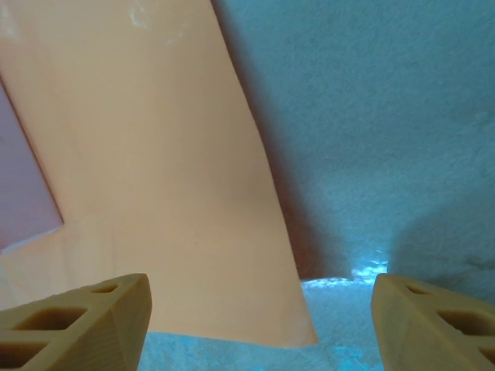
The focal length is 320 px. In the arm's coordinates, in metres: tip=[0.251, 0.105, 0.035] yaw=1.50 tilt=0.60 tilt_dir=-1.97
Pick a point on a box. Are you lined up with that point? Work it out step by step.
Box: at (24, 183)
Where the gripper would land if it went straight down: (302, 250)
Gap right in the image: about -0.193 m
Gap up in the image: about -0.006 m (measured in the arm's xy plane; from this camera angle, the point appears above the landing spot)
Image right, in the arm's axes = (cos(yaw), sin(yaw)) = (cos(1.50), sin(1.50)) = (0.071, 0.997)
Image up, in the arm's axes = (-sin(yaw), cos(yaw)) = (-0.997, 0.071)
Move = gap right * image right + gap up * image up = -0.193 * (0.071, 0.997) + (-0.006) * (-0.997, 0.071) = (-0.008, -0.193) m
New position = tip + move = (0.251, 0.105) + (-0.008, -0.193) = (0.243, -0.088) m
Length of the move = sqrt((-0.008)^2 + (-0.193)^2) = 0.193 m
Lined up (within 0.02 m)? 0.193 >= 0.02, so no
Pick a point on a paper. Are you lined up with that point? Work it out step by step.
Paper: at (163, 158)
Where the gripper would land if it went straight down: (302, 250)
Gap right in the image: about -0.070 m
Gap up in the image: about 0.024 m
Image right, in the arm's axes = (cos(yaw), sin(yaw)) = (cos(1.50), sin(1.50)) = (0.071, 0.997)
Image up, in the arm's axes = (-sin(yaw), cos(yaw)) = (-0.997, 0.071)
Move = gap right * image right + gap up * image up = -0.070 * (0.071, 0.997) + 0.024 * (-0.997, 0.071) = (-0.029, -0.068) m
New position = tip + move = (0.251, 0.105) + (-0.029, -0.068) = (0.222, 0.037) m
Length of the move = sqrt((-0.029)^2 + (-0.068)^2) = 0.074 m
Lined up (within 0.02 m)? 0.074 >= 0.02, so no
